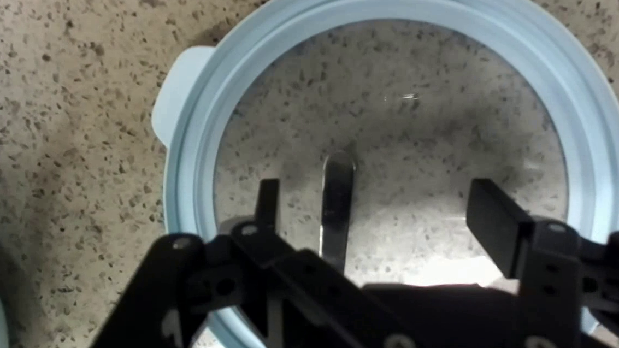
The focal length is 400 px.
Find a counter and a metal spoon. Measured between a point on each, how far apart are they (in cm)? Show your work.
Counter: pixel (71, 99), depth ≈ 18.7 cm
Metal spoon: pixel (337, 209), depth ≈ 17.9 cm
Offset across the image ≈ 13.3 cm
Depth offset = 18.7 - 17.9 = 0.8 cm
Straight-line distance = √(offset across the image² + depth offset²) = √(13.3² + 0.8²) = 13.3 cm
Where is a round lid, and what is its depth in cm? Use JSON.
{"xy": [191, 179], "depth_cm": 17.6}
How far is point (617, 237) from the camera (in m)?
0.115
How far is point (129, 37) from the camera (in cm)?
18.3
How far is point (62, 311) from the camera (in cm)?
19.5
